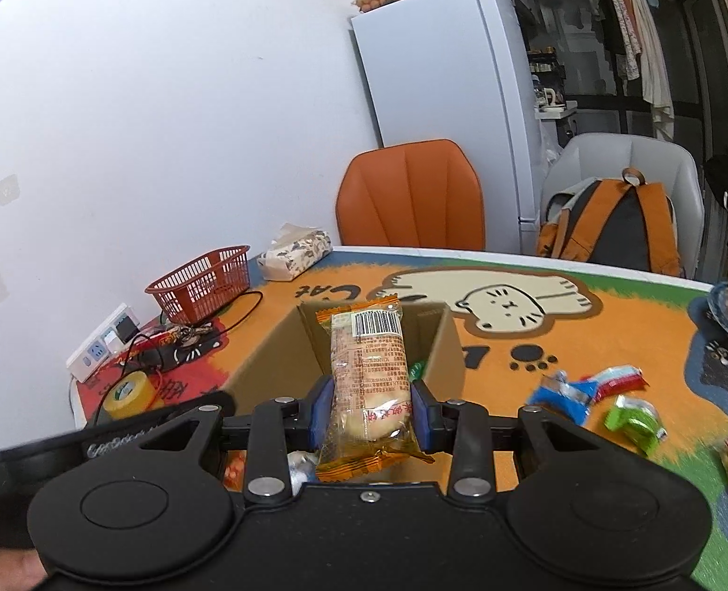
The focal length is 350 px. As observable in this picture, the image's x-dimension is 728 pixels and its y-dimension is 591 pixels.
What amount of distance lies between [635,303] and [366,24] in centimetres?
120.0

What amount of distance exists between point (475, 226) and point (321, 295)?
0.643 metres

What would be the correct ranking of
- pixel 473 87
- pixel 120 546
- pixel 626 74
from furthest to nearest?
pixel 626 74, pixel 473 87, pixel 120 546

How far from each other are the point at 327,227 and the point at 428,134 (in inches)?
18.76

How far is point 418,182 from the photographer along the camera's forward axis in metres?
1.103

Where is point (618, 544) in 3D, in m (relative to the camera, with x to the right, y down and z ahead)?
(0.039, 0.038, 0.032)

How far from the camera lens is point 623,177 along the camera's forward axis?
63.0 centimetres

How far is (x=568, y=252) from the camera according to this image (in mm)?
684

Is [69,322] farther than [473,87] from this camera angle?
No

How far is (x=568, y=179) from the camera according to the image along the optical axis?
0.787 m

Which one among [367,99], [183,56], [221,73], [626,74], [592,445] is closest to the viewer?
[592,445]

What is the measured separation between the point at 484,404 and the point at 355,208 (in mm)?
915

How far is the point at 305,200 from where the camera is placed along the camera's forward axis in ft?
3.397

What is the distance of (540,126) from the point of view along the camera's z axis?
1291mm

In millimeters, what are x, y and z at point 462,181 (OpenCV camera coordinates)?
(301, -353, 1013)

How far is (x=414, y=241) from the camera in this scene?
46.01 inches

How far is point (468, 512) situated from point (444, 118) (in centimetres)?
120.2

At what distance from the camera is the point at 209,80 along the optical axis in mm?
717

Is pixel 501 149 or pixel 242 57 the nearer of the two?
pixel 242 57

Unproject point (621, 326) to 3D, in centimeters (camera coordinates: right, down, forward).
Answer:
(30.7, 3.5, 33.5)

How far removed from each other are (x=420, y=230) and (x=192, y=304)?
796 mm

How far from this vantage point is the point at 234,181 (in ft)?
2.759
